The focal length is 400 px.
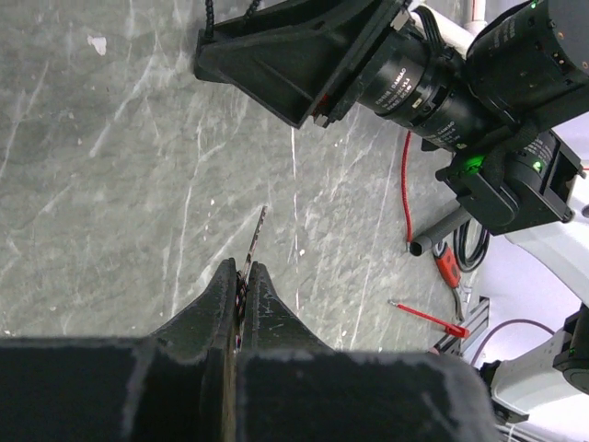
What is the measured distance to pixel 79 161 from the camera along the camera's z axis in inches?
9.35

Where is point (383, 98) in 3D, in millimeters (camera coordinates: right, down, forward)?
(59, -82, 270)

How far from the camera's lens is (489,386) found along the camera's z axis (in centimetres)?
65.3

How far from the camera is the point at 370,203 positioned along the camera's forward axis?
1.654 feet

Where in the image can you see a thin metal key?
[255,238]

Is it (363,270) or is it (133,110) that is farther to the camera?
(363,270)

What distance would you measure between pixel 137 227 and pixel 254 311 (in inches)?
8.08

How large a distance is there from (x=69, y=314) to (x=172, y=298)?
0.251 feet

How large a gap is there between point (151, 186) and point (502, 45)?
0.782 ft

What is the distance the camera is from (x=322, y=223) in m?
0.43

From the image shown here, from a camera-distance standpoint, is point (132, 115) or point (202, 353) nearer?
point (202, 353)

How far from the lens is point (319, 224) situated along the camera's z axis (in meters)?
0.43

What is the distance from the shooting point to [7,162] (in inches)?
8.20

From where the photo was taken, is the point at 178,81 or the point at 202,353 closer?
the point at 202,353

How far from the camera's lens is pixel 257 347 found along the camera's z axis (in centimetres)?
7.3

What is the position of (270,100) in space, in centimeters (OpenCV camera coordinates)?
(-1.7, -8.2, 27.0)

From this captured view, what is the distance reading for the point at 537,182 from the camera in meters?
0.29

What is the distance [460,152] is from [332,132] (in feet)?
0.50
